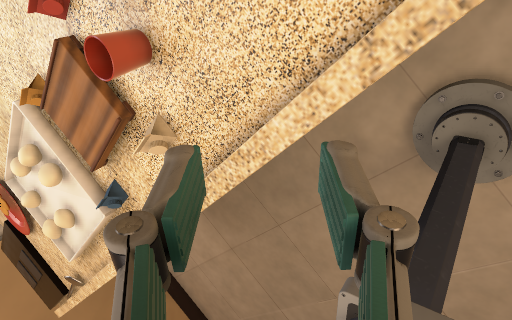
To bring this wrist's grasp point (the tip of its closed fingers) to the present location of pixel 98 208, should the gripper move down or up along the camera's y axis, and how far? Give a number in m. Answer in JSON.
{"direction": "down", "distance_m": 0.103}

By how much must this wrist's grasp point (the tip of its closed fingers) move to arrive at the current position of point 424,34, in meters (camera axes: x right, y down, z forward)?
(0.139, -0.116, 0.162)

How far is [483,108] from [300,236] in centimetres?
110.9

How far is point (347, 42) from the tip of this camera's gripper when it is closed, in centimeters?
28.2

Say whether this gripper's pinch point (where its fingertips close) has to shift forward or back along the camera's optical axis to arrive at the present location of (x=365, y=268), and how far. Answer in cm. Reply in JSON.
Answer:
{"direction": "back", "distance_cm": 4.0}

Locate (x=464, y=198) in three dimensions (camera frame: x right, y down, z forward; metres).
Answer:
(0.506, 0.094, 0.864)

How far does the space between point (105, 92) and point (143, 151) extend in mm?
122

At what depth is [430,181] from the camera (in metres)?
1.368

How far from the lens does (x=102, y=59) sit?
53.1 cm

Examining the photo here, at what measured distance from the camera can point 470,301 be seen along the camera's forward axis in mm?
1510

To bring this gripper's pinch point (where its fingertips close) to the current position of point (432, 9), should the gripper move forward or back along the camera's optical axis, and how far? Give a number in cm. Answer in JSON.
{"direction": "forward", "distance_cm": 15.0}

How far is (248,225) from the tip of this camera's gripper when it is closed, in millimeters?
2040

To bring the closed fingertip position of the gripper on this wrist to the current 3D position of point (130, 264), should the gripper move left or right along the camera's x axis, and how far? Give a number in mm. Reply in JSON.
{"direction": "left", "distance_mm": 34}

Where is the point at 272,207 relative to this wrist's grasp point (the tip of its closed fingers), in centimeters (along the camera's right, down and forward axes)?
(8.8, 24.9, 180.9)

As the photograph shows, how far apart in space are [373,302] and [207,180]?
49.1cm

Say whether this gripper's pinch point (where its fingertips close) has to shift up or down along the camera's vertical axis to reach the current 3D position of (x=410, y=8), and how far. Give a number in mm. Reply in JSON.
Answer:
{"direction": "up", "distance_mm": 136}

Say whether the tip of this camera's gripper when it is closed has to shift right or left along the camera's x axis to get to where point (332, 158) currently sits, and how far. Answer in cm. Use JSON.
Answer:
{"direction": "right", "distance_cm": 2.6}

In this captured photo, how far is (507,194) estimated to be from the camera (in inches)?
48.52

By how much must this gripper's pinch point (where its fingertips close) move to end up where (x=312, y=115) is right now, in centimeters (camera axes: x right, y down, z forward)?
(6.1, -6.0, 26.0)

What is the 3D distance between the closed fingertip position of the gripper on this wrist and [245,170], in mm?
363
